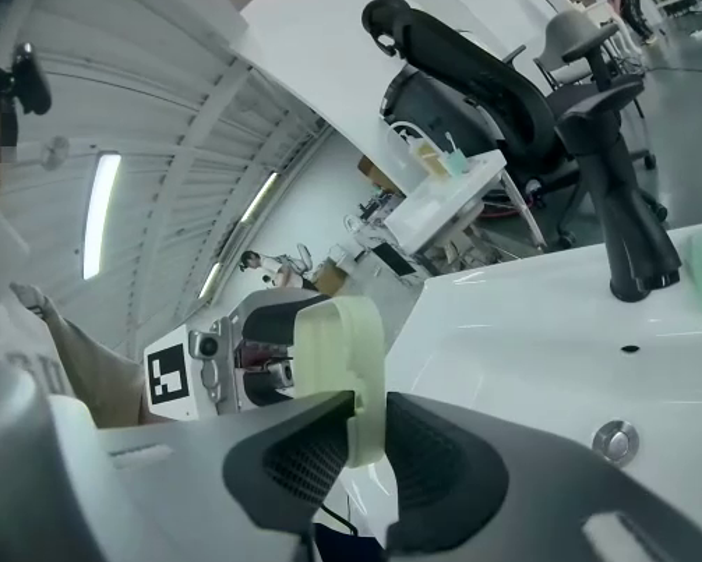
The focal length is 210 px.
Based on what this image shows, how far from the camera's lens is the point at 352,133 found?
1303mm

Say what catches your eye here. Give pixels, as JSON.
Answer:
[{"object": "dish", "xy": [342, 356]}, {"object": "faucet", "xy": [627, 202]}, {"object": "drain plug", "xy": [616, 442]}]

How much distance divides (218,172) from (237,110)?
996mm

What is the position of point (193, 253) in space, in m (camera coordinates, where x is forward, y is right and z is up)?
(3.729, -3.154, 0.566)

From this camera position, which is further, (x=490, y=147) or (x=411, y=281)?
(x=411, y=281)

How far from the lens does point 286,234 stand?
5129 mm

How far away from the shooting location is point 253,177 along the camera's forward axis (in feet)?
11.805

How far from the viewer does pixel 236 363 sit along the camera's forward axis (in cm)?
19.1

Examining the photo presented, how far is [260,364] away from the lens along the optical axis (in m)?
0.236

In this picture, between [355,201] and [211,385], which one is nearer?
[211,385]

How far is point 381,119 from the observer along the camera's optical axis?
1.270 metres

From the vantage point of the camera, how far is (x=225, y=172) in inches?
113.48

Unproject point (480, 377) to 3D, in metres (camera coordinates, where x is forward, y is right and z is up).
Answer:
(0.212, 0.156, -0.117)

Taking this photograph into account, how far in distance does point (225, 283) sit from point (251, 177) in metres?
2.654

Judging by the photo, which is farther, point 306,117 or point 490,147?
point 306,117

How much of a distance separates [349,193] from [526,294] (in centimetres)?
499.1

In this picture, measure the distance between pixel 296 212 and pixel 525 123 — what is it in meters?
4.998

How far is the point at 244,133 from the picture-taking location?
2.531 meters
